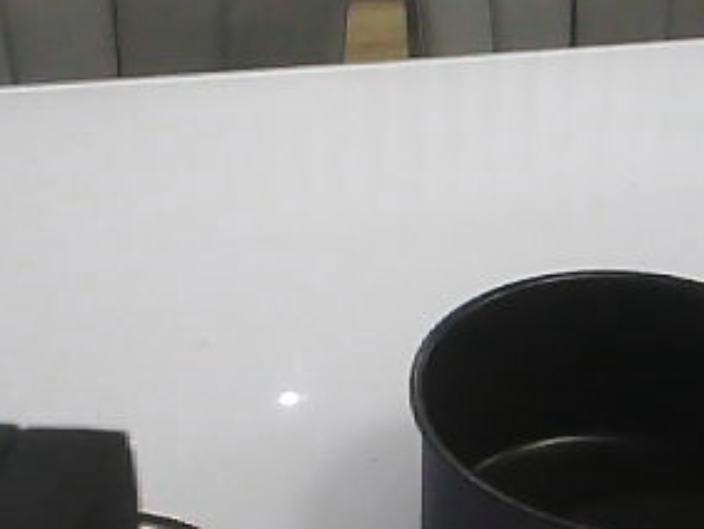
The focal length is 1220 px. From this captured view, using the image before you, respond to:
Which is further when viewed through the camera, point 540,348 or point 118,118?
point 118,118

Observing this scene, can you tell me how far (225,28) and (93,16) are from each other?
143mm

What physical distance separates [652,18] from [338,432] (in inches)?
40.54

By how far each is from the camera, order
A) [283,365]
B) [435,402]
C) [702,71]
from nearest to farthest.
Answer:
[435,402] < [283,365] < [702,71]

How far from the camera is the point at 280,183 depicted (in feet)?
2.606

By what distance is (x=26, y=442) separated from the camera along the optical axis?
10.2 centimetres

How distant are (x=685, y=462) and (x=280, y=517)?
176mm

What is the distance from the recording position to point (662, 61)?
988 millimetres

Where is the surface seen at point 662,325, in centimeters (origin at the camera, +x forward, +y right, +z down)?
(51.2, 13.2, 2.6)

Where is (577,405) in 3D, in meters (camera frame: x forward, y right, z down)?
(0.542, 0.101, 0.063)

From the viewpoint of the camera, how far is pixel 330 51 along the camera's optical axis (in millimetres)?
1348

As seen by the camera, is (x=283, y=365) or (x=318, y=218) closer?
(x=283, y=365)

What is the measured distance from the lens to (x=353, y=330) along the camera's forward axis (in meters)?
0.642

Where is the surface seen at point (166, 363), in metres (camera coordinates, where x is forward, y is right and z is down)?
(0.622, -0.091, 0.048)

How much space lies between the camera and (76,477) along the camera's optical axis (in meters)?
0.098

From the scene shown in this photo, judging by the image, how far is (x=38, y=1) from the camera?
4.466ft

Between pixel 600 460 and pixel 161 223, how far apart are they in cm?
32.7

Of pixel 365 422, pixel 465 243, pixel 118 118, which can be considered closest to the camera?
pixel 365 422

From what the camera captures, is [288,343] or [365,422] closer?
[365,422]

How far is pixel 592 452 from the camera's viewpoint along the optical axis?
542mm

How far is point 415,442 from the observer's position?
558mm

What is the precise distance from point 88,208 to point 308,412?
25.6 centimetres

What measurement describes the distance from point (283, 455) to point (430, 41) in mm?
861
